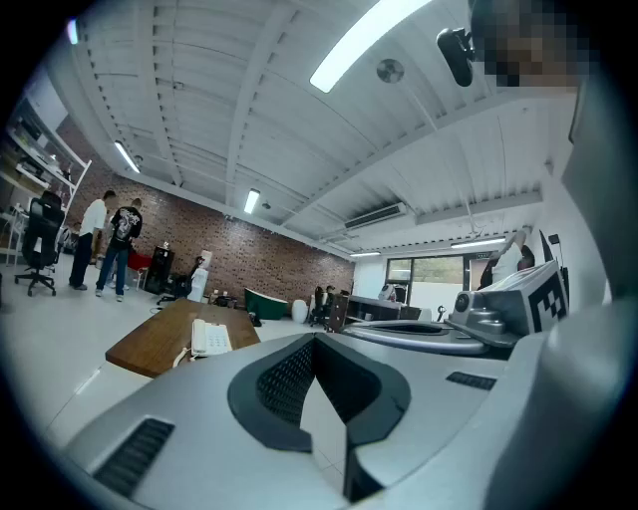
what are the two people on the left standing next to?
a black office chair

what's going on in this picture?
it's a wide fisheye view of a big open room with a brick wall and a white ceiling, with a few people around and a grey gripper up close.

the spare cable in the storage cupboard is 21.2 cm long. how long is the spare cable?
21.2 cm

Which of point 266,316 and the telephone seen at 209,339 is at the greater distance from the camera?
point 266,316

